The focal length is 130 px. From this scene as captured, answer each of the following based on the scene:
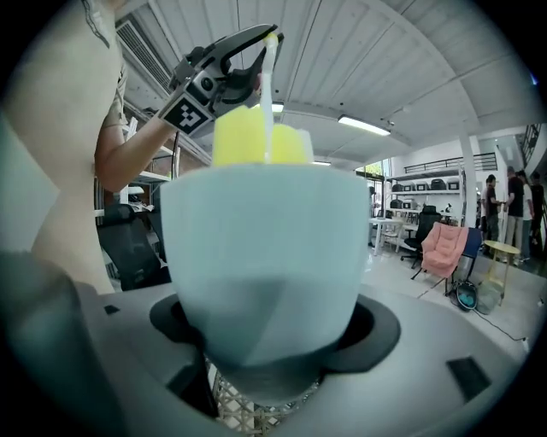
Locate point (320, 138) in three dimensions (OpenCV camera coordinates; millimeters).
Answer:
(1298, -2064, 3033)

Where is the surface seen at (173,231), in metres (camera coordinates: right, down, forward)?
(-0.073, 0.012, 0.082)

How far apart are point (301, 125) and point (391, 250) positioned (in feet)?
12.137

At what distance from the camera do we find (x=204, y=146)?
352.8 cm

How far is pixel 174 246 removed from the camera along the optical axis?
0.082 metres

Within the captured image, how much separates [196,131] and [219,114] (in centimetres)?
4.3

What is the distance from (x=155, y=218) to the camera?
48.85 inches

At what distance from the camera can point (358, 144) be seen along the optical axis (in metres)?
2.996

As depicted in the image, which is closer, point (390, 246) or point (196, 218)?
point (196, 218)

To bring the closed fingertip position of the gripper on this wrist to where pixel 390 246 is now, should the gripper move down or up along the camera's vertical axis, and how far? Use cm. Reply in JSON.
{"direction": "down", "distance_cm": 78.4}

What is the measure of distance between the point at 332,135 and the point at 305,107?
1.330m

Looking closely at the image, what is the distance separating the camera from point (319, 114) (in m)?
1.864

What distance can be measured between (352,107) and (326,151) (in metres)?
2.051

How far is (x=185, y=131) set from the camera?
0.146m

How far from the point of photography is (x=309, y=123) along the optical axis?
7.935ft

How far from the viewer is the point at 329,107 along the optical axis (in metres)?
1.836

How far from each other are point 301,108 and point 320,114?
0.350 metres

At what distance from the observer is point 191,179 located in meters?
0.080

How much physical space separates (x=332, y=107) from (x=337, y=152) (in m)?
2.149

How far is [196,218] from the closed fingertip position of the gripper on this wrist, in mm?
73

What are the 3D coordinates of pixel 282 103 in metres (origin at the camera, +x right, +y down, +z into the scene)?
(0.147, -1.631, 1.524)
